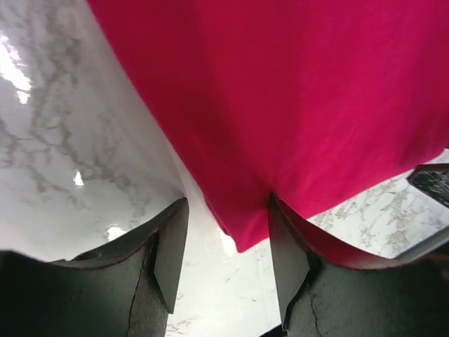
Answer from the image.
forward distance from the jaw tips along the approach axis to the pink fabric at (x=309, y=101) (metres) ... 0.036
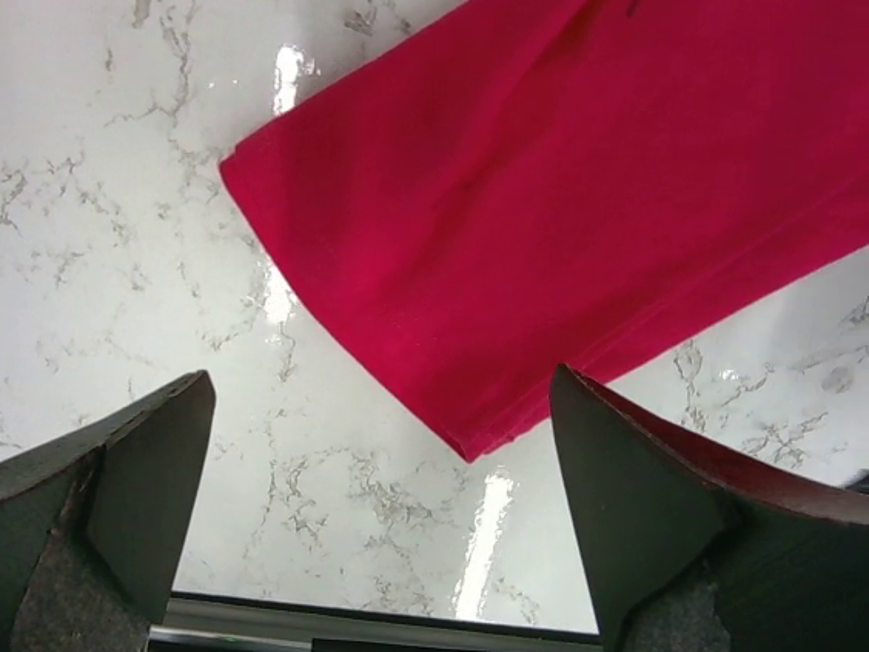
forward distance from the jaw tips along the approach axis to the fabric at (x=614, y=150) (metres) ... 0.098
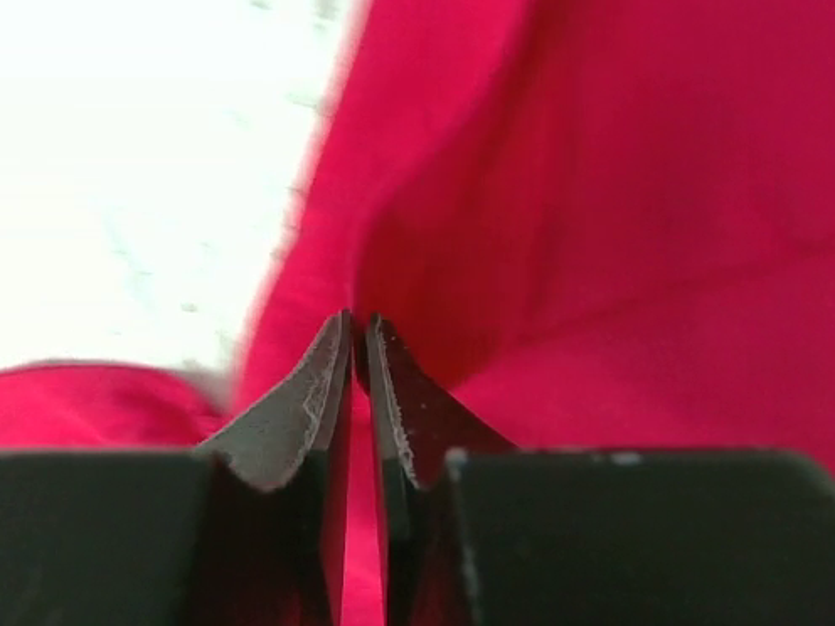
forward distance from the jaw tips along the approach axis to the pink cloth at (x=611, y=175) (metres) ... 0.026
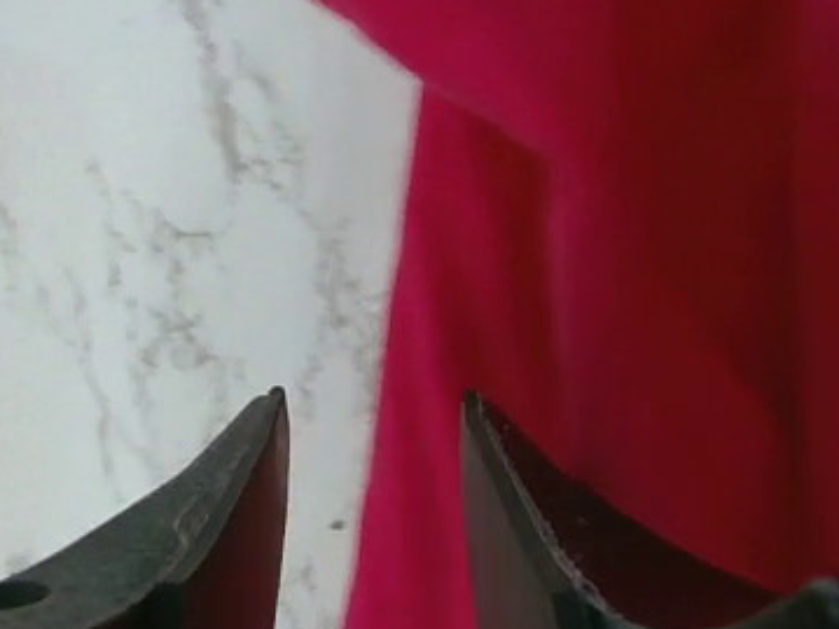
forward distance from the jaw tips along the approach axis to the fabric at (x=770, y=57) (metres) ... 0.043
